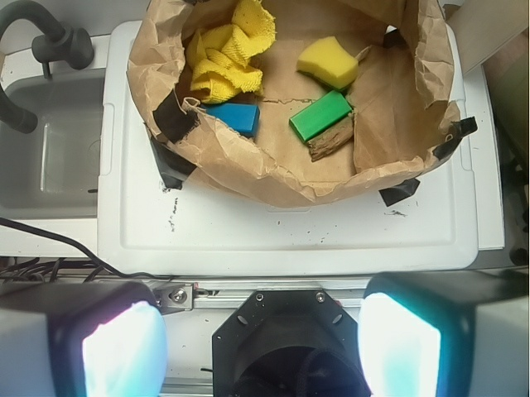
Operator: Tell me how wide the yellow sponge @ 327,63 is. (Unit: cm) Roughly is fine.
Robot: 4 cm.
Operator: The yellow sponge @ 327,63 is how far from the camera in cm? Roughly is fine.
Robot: 27 cm.
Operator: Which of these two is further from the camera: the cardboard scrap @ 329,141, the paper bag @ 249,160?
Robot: The cardboard scrap.
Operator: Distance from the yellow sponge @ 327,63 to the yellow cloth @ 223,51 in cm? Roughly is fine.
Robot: 11 cm.
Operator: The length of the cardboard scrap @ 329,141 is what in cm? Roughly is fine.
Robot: 5 cm.
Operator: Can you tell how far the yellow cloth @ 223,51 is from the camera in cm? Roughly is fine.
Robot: 28 cm.
